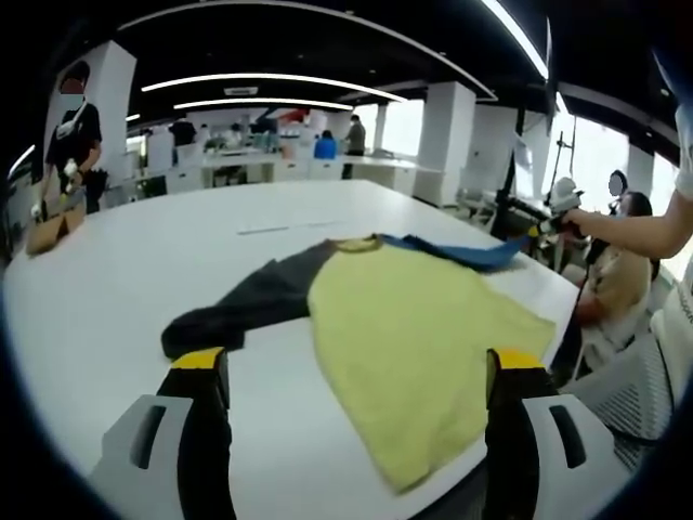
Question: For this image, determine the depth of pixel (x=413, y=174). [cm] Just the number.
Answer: 322.1

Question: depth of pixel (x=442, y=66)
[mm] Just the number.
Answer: 3016

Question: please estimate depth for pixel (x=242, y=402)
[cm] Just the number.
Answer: 16.5

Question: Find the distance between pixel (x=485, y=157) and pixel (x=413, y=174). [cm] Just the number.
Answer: 239.2

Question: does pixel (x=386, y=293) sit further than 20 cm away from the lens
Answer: Yes

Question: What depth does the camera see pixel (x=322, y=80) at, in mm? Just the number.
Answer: 4133

